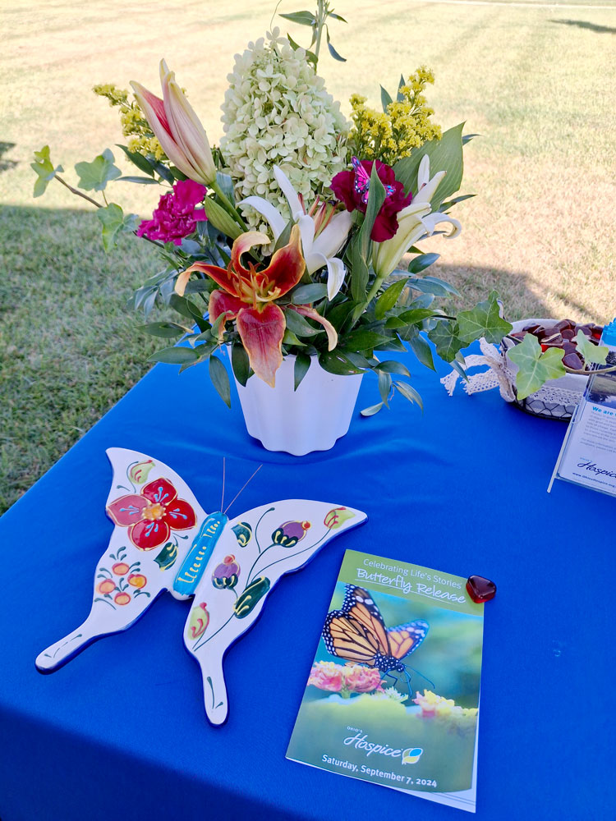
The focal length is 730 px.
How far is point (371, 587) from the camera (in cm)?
72.9
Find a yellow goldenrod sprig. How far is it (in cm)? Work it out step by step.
Pixel: (394, 122)
Opposite edges: (356, 153), (434, 80)
Size in pixels = √((434 - 356)² + (153 - 80)²) = 107 px
Physical size ≈ 10.3 cm
Distance = focal length · physical size / size in pixels = 730 · 10.3 / 107 = 70.3 cm
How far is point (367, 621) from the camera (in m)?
0.703
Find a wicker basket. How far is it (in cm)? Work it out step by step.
Pixel: (549, 392)
Opposite edges: (506, 337), (570, 418)
Size in pixels = √((570 - 506)² + (418 - 337)²) = 103 px
Physical size ≈ 12.8 cm
Distance = focal length · physical size / size in pixels = 730 · 12.8 / 103 = 90.7 cm
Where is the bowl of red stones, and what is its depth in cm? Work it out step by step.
Pixel: (572, 361)
Opposite edges: (553, 418), (554, 319)
Size in pixels = √((554 - 553)² + (418 - 319)²) = 99 px
Physical size ≈ 12.1 cm
Distance = focal length · physical size / size in pixels = 730 · 12.1 / 99 = 89.2 cm
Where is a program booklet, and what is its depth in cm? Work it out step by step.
Pixel: (395, 683)
Opposite edges: (393, 560), (400, 789)
Size in pixels = √((400 - 393)² + (789 - 560)²) = 229 px
Physical size ≈ 20.7 cm
Distance = focal length · physical size / size in pixels = 730 · 20.7 / 229 = 66.0 cm
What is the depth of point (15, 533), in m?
0.790
